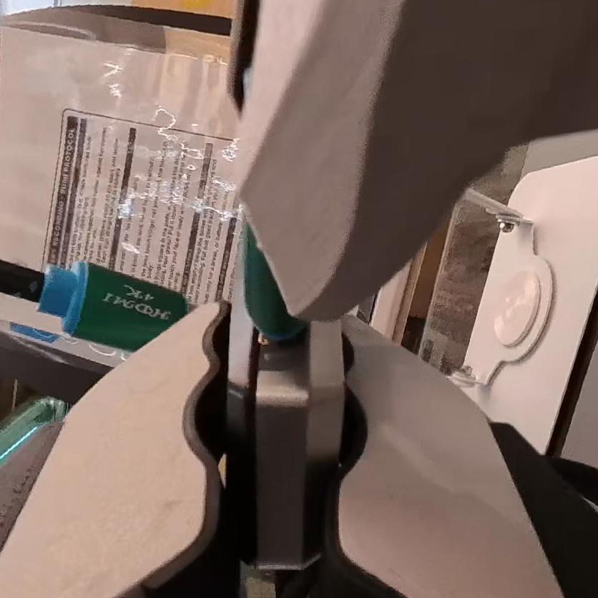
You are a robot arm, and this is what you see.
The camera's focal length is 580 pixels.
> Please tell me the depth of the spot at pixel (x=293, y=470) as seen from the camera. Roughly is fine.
8cm
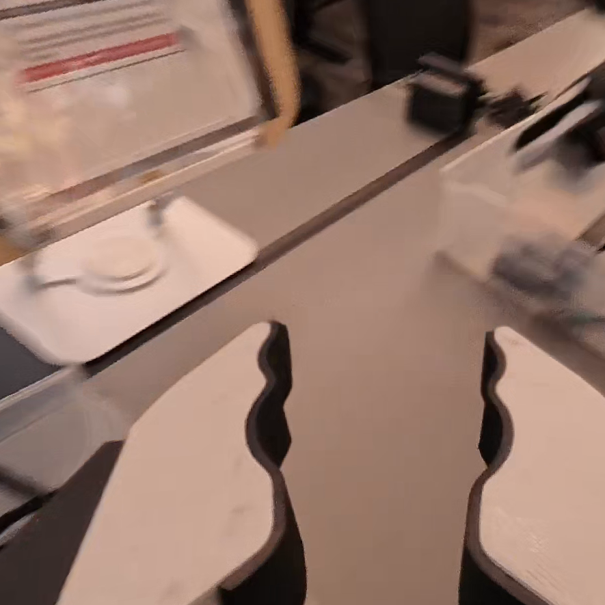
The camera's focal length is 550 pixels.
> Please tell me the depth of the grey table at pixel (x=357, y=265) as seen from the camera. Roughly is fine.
60cm
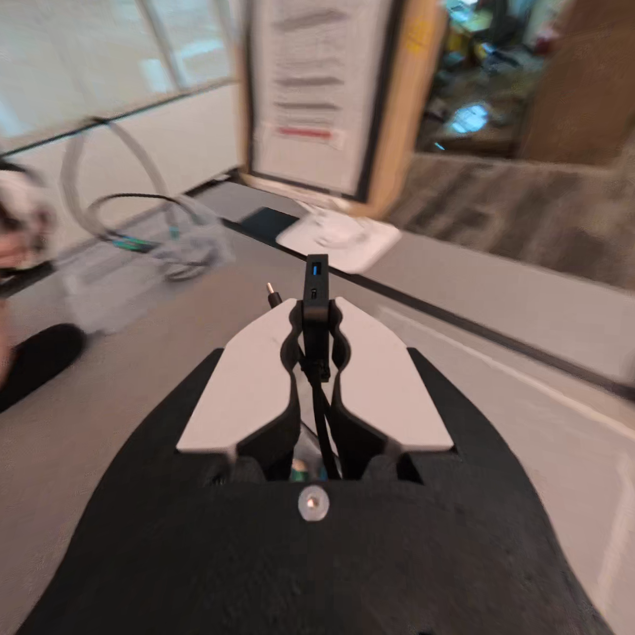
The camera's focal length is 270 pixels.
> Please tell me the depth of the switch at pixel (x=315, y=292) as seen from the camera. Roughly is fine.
14cm
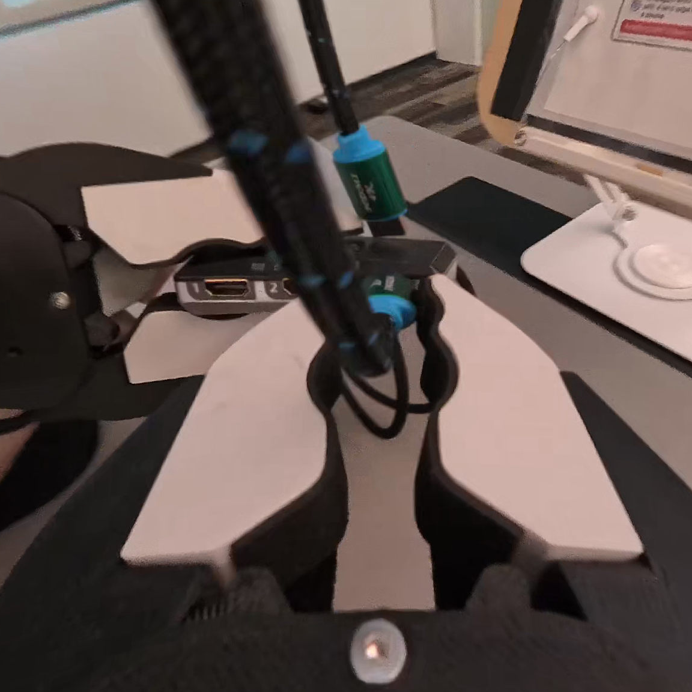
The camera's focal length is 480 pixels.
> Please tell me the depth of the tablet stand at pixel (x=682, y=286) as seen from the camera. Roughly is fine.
39cm
